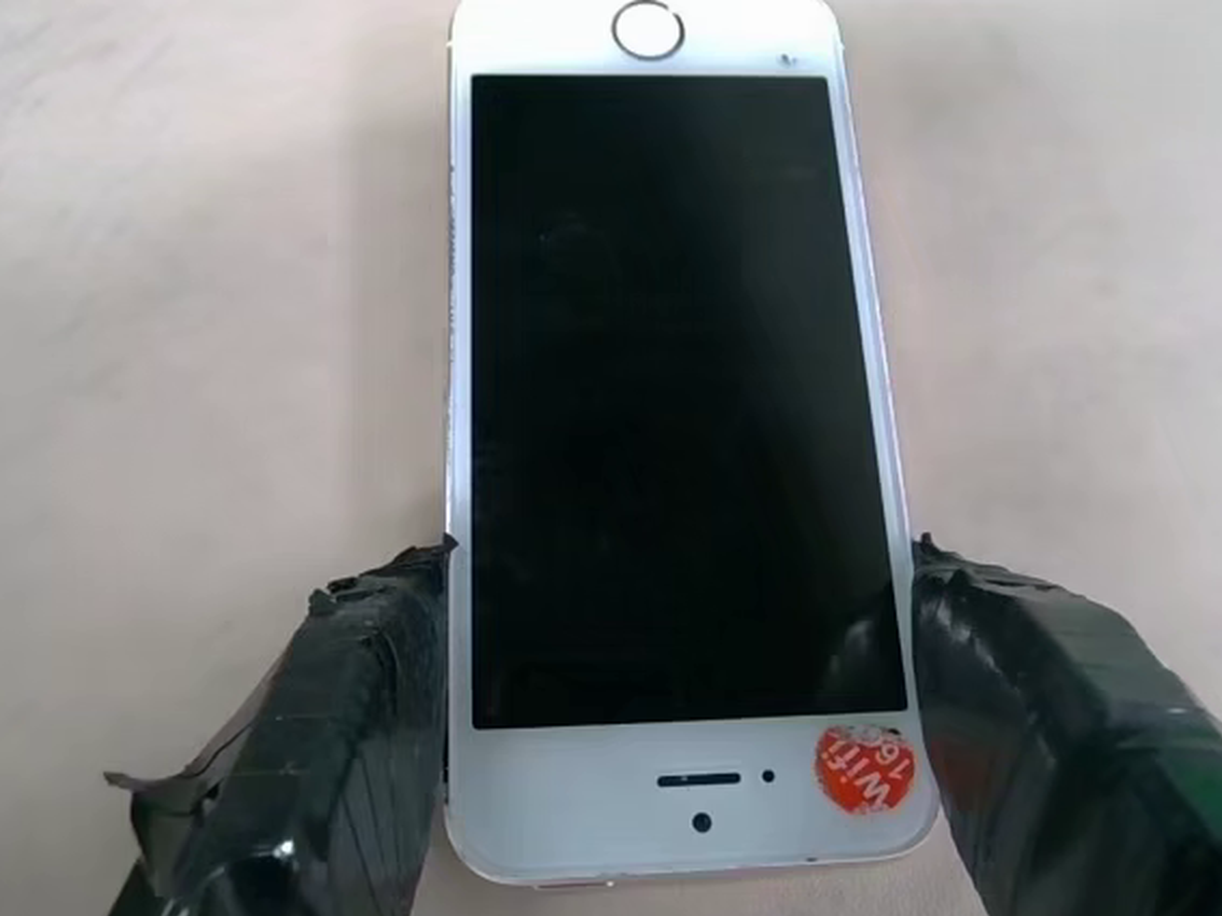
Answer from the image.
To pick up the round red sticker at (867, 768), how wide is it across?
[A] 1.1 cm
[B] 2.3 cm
[A] 1.1 cm
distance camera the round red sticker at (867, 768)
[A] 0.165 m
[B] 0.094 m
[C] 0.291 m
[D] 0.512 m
[B] 0.094 m
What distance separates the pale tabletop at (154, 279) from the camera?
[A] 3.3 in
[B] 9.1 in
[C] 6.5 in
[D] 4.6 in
[D] 4.6 in
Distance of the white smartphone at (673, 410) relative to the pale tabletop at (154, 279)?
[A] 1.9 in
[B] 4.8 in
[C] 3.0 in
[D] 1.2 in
[C] 3.0 in
